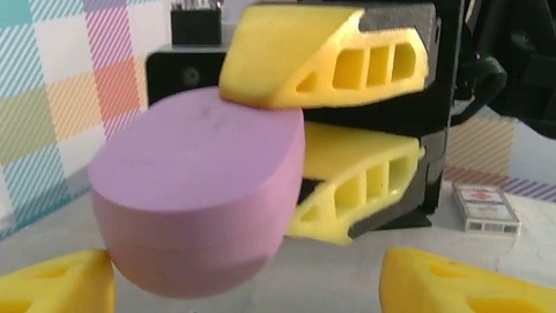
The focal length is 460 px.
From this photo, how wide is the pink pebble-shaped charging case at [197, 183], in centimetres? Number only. 4.1
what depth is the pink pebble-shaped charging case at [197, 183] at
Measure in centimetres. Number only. 8.1
